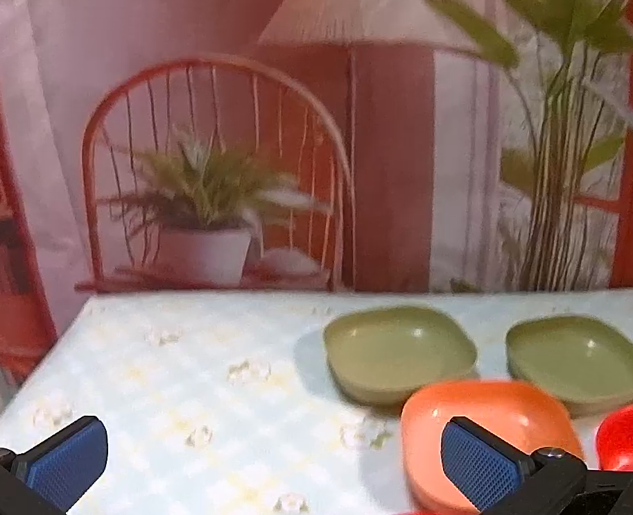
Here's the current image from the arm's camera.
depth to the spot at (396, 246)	70.1 centimeters
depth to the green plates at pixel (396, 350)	50.6 centimeters
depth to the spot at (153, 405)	45.0 centimeters
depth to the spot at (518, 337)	49.2 centimeters
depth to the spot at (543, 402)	38.6 centimeters
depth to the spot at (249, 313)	61.0 centimeters
